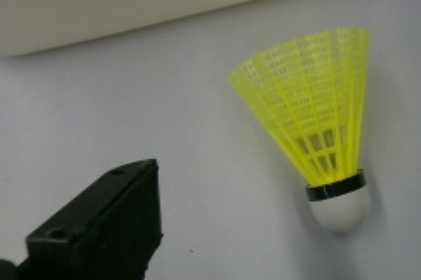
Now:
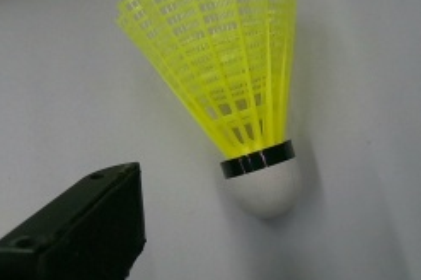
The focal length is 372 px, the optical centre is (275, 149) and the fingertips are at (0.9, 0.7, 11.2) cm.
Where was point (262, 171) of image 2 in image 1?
[342, 196]
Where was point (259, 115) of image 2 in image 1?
[342, 151]
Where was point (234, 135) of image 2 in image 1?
[321, 167]
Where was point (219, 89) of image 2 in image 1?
[313, 131]
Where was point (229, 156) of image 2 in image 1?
[315, 183]
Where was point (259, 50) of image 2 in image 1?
[346, 101]
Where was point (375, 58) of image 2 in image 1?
out of view
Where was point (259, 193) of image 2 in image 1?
[337, 214]
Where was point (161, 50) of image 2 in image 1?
[267, 101]
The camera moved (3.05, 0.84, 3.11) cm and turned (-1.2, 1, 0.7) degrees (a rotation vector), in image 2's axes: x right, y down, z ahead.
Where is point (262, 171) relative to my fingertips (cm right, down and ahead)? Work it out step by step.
In image 1: (342, 196)
Lens distortion: small
Corrected for the turn = (342, 196) rotated by (1.2, -1, -0.7) degrees = (336, 187)
Disparity in x = 336 − 262 = 74 px
Pixels from centre = 336 − 275 = 61 px
Depth = (focal length × move right − pixels from centre × move ahead) ÷ disparity = (372 × 3.05 − 61 × 3.11) ÷ 74 = (1134.6 − 189.71) ÷ 74 = 944.89 ÷ 74 = 12.8 cm
Right of the camera = (x − centre x) × depth ÷ focal length = (262 − 275) × 12.8 ÷ 372 = -0.4 cm
Down from the camera = (y − centre y) × depth ÷ focal length = (171 − 149) × 12.8 ÷ 372 = 0.8 cm
From the fingertips = (right, down, depth) − fingertips = (-0.4, 0.8, 12.8) − (0.9, 0.7, 11.2) = (-1.3, 0.1, 1.6) cm
Is that point where the fingertips would close? maybe
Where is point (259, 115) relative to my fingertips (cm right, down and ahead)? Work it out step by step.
In image 1: (342, 151)
Lens distortion: small
Corrected for the turn = (342, 151) rotated by (1.2, -1, -0.7) degrees = (335, 142)
Disparity in x = 335 − 259 = 76 px
Pixels from centre = 335 − 275 = 60 px
Depth = (focal length × move right − pixels from centre × move ahead) ÷ disparity = (372 × 3.05 − 60 × 3.11) ÷ 76 = (1134.6 − 186.6) ÷ 76 = 948 ÷ 76 = 12.5 cm
Right of the camera = (x − centre x) × depth ÷ focal length = (259 − 275) × 12.5 ÷ 372 = -0.5 cm
Down from the camera = (y − centre y) × depth ÷ focal length = (115 − 149) × 12.5 ÷ 372 = -1.1 cm
From the fingertips = (right, down, depth) − fingertips = (-0.5, -1.1, 12.5) − (0.9, 0.7, 11.2) = (-1.4, -1.8, 1.3) cm
Is that point where the fingertips would close? no
